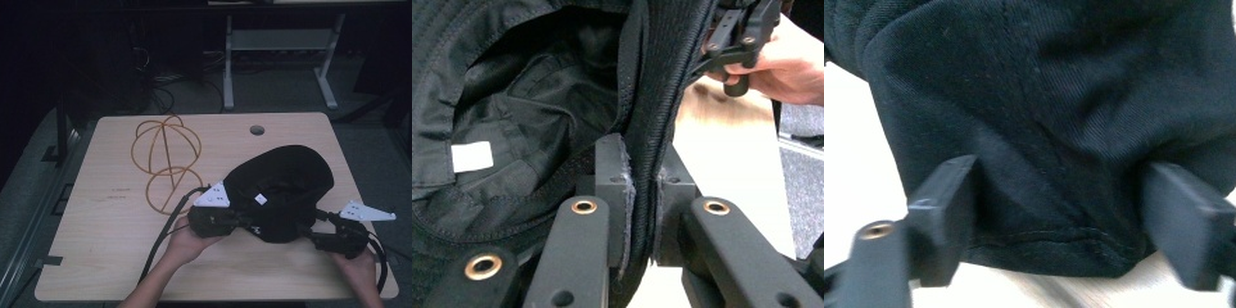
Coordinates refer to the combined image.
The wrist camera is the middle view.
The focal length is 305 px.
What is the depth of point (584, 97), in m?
0.27
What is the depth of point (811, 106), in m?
1.63
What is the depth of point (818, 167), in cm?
129.9
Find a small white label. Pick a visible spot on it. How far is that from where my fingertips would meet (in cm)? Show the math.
Where the fingertips would meet: at (630, 160), depth ~ 11.4 cm
Small white label: at (472, 157), depth ~ 23.6 cm
Ahead = object depth - fingertip depth = 23.6 - 11.4 = 12.2 cm
Right of the fingertips ~ -11.2 cm
Down from the fingertips ~ 0.6 cm
Distance = sqrt(ahead**2 + right**2 + down**2) = sqrt(12.2**2 + (-11.2)**2 + 0.6**2) = 16.6 cm
